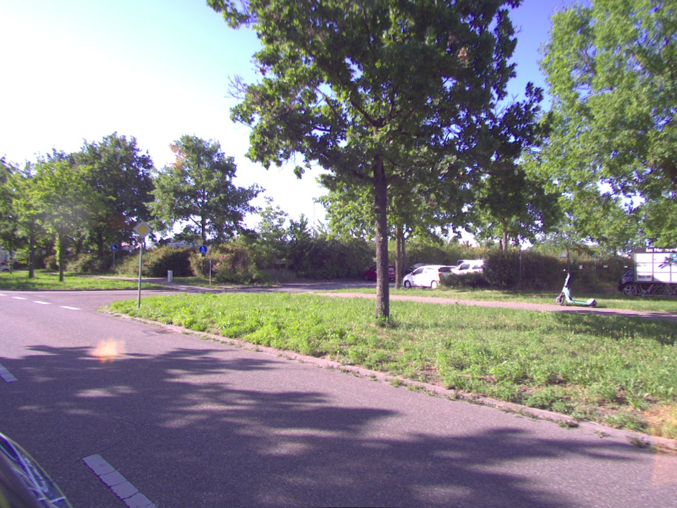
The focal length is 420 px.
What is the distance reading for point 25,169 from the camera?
3381 cm

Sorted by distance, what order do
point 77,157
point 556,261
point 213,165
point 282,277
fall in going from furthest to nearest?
1. point 77,157
2. point 282,277
3. point 213,165
4. point 556,261

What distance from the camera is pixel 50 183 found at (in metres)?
27.5

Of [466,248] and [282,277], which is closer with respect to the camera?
[282,277]

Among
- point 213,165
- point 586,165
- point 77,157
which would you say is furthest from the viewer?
point 77,157

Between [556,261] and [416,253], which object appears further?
[416,253]

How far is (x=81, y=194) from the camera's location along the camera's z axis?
95.8 feet

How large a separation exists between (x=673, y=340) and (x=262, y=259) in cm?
3201

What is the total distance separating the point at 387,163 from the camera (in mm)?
9592

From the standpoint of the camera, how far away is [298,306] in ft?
47.1

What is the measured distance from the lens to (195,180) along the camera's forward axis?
34.3 m

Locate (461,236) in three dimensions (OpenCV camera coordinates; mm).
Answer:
(5636, -770, 19078)

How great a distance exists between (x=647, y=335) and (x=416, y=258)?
3660 cm

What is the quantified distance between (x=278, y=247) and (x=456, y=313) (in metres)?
27.4

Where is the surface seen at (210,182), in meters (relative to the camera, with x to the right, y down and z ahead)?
(-9.03, -4.94, 30.45)

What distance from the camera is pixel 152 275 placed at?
1474 inches

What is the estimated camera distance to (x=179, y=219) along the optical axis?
2999cm

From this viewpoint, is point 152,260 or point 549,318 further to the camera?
point 152,260

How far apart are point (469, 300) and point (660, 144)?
7.80 m

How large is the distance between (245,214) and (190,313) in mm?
23531

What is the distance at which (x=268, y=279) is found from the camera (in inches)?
1270

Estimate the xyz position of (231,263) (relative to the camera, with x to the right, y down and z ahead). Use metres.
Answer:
(-8.28, 0.72, 33.30)

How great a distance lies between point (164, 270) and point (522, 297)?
30.7 meters
